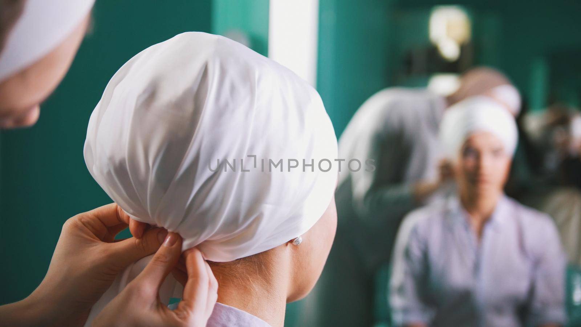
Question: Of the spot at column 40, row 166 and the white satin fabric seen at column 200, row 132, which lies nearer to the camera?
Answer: white satin fabric seen at column 200, row 132

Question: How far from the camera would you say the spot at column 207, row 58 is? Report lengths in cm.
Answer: 69

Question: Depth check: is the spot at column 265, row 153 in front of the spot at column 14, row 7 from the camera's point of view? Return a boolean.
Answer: False

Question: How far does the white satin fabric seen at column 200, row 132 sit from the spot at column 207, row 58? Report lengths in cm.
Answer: 7

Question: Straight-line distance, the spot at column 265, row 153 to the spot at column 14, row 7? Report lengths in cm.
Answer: 24

